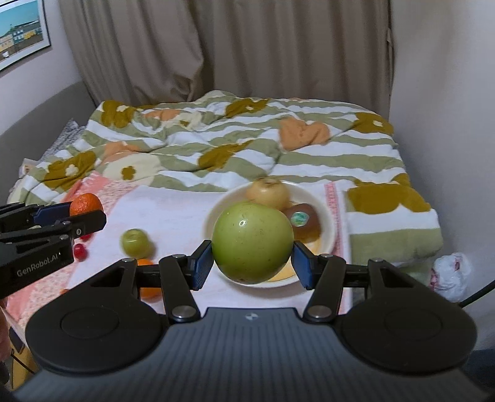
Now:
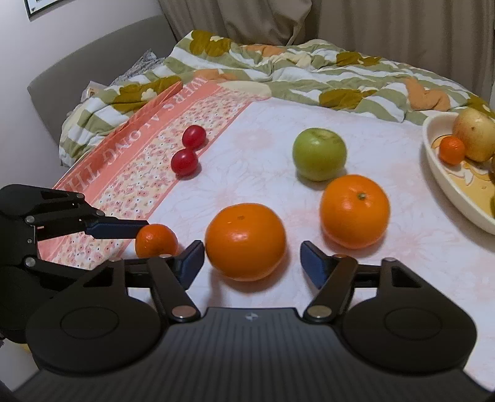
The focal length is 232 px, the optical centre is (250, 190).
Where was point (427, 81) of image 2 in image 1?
[312, 113]
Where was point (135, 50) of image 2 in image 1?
[60, 121]
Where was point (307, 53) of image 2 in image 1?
[199, 110]
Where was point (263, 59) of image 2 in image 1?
[161, 124]
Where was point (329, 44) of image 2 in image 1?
[223, 94]
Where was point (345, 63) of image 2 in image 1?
[233, 113]
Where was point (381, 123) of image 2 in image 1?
[195, 204]
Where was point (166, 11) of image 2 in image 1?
[84, 78]
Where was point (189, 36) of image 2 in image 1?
[100, 108]
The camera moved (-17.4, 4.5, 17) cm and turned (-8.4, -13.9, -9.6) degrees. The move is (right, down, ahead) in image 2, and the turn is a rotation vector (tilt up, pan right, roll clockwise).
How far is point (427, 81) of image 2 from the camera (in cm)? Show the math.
Match in image 1: (312, 113)
Lens distortion: too large to triangulate
Depth by eye ≈ 69.9 cm
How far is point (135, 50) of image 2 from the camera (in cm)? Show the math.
Match in image 1: (60, 121)
Lens distortion: too large to triangulate
Depth by eye ≈ 113.1 cm
